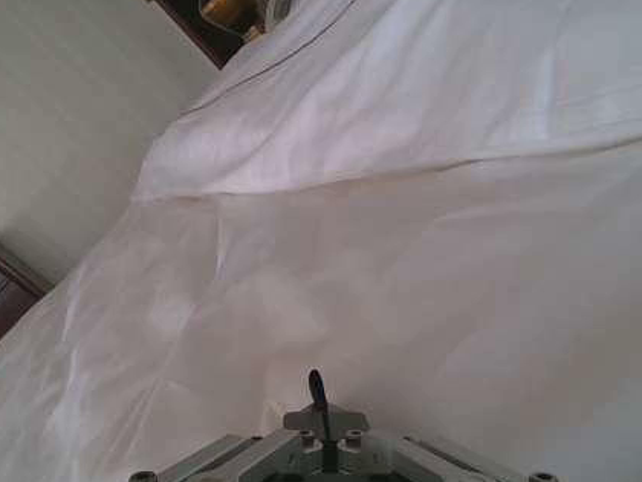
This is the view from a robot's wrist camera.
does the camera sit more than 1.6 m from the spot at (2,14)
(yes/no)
Yes
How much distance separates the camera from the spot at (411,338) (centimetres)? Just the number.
22.6
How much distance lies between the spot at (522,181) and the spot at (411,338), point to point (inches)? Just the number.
3.5
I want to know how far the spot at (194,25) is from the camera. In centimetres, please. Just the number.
321.5
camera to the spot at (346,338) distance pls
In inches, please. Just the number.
10.0
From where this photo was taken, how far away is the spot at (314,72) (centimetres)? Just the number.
52.2
